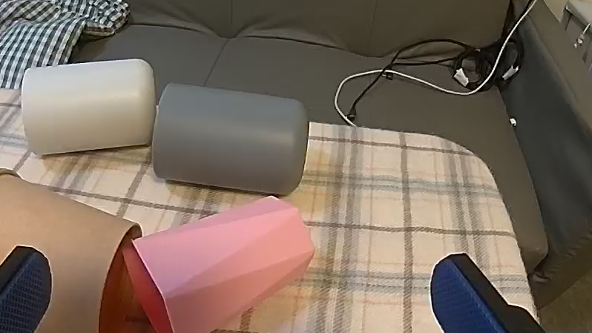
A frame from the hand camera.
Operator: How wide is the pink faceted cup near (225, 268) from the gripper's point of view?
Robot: 56 mm
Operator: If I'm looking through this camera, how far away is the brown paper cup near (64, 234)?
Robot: 210 mm
